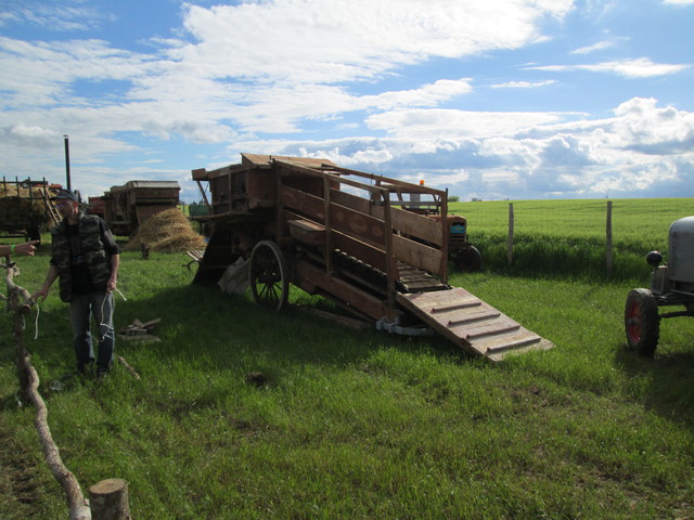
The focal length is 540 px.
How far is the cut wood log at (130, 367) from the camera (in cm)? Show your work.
Endpoints: (117, 355), (139, 379)
True span ≈ 34.7 cm
Apparent span = √((139 - 117)² + (379 - 355)²) = 33 px
Distance = focal length · true span / apparent span = 540 · 34.7 / 33 = 567.8 cm
